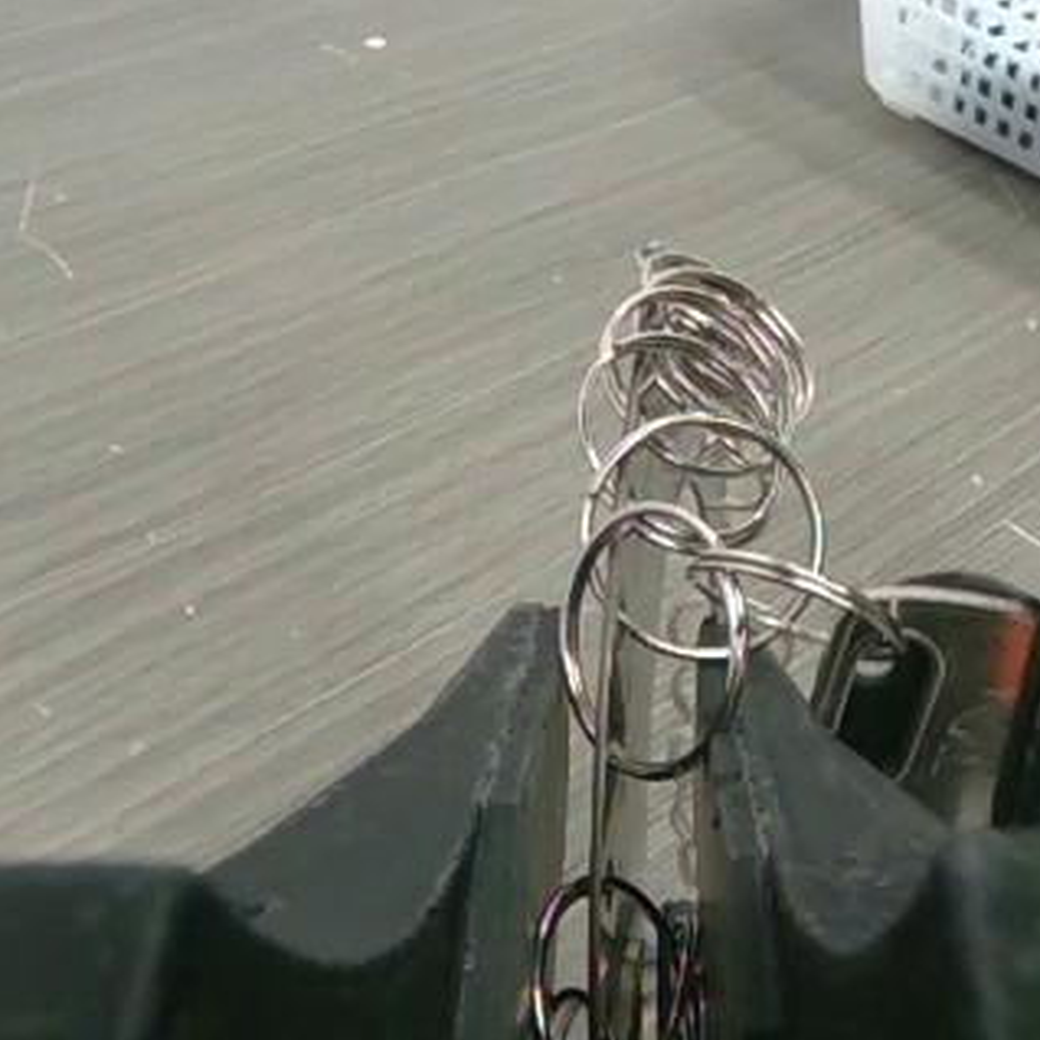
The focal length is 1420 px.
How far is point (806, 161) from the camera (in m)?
0.543
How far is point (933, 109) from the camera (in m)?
0.560
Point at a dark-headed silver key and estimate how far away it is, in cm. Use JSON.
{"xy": [920, 704], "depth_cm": 11.6}
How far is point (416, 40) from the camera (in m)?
0.569
